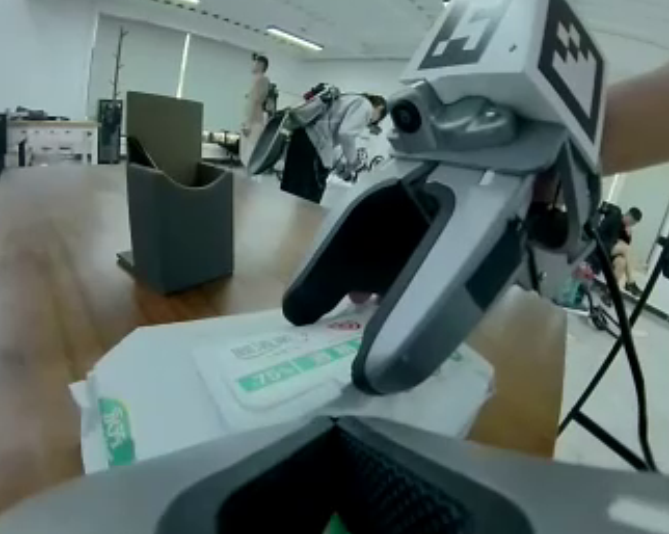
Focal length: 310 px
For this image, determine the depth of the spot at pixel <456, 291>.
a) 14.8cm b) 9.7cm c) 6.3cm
b
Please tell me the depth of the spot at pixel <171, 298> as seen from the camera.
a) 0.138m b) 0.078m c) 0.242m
c
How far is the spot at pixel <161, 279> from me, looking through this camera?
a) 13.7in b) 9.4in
b
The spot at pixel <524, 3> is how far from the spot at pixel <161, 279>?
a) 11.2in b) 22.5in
a
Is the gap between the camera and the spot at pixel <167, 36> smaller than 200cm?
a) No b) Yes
a
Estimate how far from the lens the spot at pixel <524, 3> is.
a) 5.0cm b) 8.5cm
b
